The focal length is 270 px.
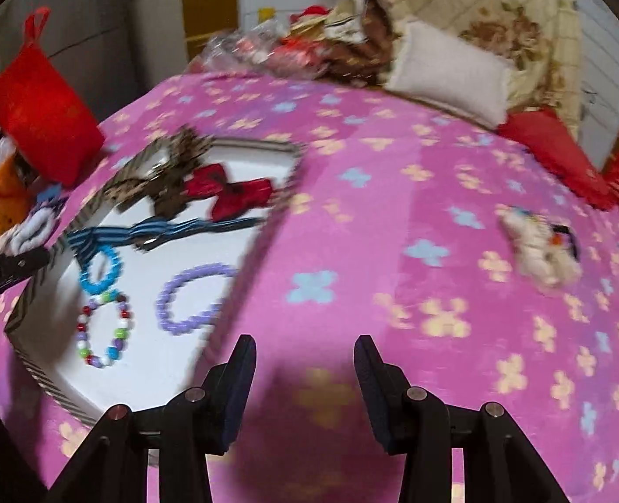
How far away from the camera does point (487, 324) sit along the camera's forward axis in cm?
19.8

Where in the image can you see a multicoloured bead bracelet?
(104,329)

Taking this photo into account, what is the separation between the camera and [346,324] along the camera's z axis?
19.6 centimetres

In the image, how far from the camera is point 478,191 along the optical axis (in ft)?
1.083

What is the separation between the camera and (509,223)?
26.3 centimetres

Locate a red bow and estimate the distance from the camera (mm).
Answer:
[233,194], 266 mm

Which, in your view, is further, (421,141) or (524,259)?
(421,141)

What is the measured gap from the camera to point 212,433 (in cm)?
6.1

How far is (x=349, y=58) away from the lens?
0.680 m

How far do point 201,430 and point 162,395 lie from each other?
4.83 inches

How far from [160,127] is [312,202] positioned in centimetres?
38.7

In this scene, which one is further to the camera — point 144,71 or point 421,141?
point 144,71

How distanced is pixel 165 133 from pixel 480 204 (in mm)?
526

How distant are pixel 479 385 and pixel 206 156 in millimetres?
387

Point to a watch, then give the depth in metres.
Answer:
[168, 229], 0.241 metres

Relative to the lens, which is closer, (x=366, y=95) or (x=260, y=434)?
(x=260, y=434)

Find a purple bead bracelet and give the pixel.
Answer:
(194, 297)

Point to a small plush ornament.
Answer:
(540, 244)

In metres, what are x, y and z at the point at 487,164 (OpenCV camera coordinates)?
(0.318, -0.161, 0.388)

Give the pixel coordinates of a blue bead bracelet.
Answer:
[100, 272]

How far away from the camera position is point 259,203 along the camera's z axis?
26.5 cm

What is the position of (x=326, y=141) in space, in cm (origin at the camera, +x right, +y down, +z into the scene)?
(2.5, -16.2, 37.3)

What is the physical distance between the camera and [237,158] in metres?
0.322
